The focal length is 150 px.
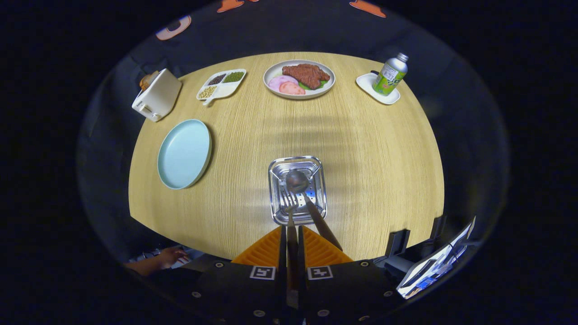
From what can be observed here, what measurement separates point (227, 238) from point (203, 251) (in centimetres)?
10.5

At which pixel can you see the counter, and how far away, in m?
(361, 180), 0.288 m

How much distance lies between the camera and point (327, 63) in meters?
0.373

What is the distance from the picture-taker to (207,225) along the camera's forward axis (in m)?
0.290

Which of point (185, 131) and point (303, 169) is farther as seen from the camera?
point (185, 131)

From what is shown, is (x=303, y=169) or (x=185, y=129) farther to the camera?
(x=185, y=129)

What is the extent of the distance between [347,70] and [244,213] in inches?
22.06

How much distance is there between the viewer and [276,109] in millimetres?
336

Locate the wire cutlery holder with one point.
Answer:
(277, 198)

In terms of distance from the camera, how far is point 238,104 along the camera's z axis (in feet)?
1.149

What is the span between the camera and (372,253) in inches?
9.98

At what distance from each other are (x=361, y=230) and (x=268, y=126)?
0.342 m

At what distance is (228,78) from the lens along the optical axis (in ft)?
1.206

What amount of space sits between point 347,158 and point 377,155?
0.240 ft

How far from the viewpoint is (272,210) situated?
289 mm

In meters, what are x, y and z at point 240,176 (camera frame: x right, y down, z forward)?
(-0.115, 0.021, 0.309)

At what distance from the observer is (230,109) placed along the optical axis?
13.72 inches

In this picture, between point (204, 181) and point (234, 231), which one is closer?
point (234, 231)

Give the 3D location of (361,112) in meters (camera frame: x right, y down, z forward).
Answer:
(0.172, -0.162, 0.318)
